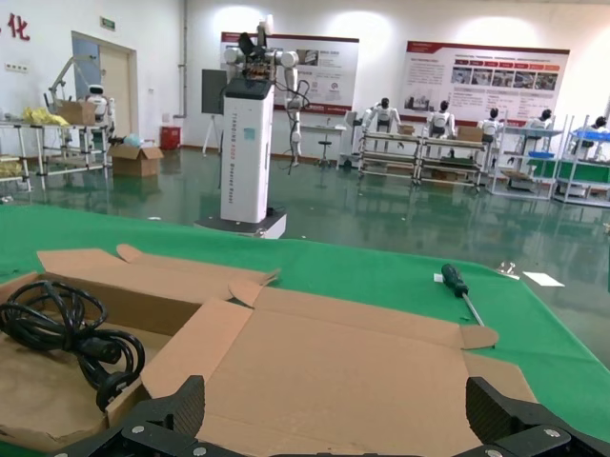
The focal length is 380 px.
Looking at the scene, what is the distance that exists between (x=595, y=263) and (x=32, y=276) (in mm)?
4025

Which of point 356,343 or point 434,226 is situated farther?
point 434,226

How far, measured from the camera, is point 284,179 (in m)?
5.48

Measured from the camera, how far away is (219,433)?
26.7 cm

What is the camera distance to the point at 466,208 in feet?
15.77

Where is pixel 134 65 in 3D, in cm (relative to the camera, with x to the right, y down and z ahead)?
(-282.5, -272.0, 607.0)

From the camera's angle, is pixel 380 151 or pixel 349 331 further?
pixel 380 151

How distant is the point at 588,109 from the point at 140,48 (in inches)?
288.18

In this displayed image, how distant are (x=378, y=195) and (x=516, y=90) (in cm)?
318.7

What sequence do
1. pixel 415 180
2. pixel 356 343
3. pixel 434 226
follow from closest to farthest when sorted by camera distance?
pixel 356 343 → pixel 434 226 → pixel 415 180

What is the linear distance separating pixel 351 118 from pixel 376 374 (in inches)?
259.99

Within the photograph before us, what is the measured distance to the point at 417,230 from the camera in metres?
3.76

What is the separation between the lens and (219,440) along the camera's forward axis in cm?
26.1

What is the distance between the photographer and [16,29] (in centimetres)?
449.8

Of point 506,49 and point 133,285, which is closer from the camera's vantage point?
point 133,285

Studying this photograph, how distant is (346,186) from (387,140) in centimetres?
144.3

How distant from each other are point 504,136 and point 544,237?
2.52 m

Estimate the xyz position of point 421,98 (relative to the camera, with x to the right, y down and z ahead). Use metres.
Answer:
(1.958, -2.261, 6.350)

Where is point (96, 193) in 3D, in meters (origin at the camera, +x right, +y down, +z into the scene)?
(-2.327, -0.410, 4.102)

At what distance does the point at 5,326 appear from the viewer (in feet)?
1.34

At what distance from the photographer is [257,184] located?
2.55 metres

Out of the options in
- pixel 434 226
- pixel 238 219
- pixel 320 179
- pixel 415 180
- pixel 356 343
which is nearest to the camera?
pixel 356 343

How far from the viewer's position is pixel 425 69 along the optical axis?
623.4 cm
